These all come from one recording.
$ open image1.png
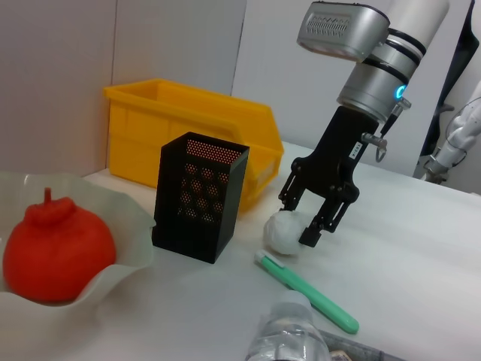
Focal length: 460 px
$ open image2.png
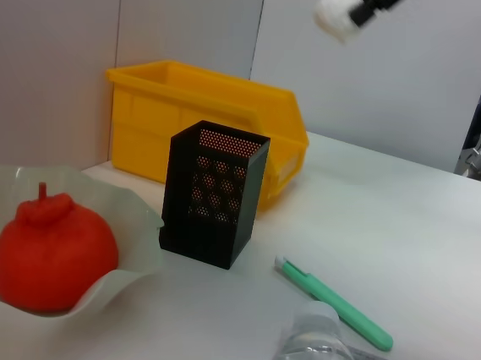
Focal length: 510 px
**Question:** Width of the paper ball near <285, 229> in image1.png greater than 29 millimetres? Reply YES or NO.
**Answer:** YES

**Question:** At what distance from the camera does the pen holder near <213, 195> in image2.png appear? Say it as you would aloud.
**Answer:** four hundred forty-seven millimetres

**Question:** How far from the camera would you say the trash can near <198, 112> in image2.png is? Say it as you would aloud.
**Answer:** five hundred fifty-nine millimetres

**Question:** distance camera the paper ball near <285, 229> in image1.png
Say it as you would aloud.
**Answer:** four hundred ninety-three millimetres

